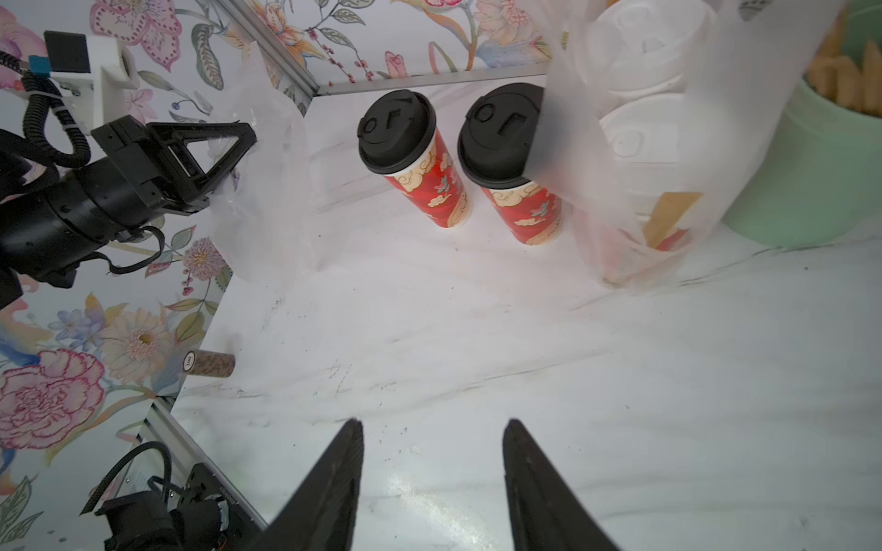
how to center the jaws on the green cup? left or right, up or down, how much
Roughly is fine.
Move 28 cm to the right and 2 cm up.
Going 9 cm along the direction the fingers point: short of the green cup still? (Y/N)
Y.
